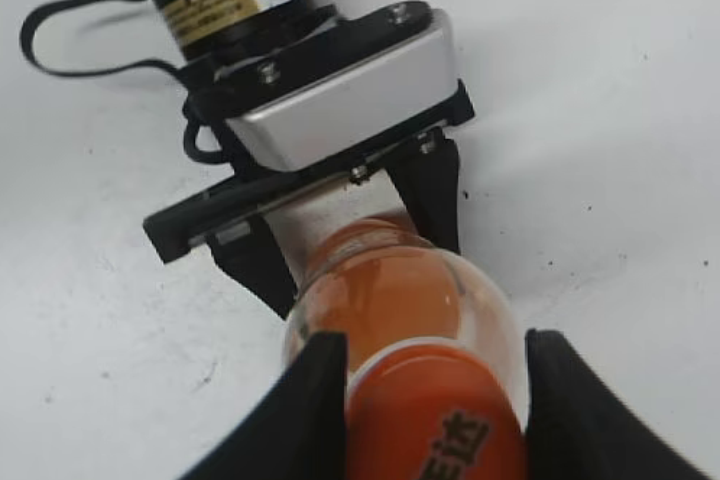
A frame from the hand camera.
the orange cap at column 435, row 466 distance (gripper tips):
1.6 cm
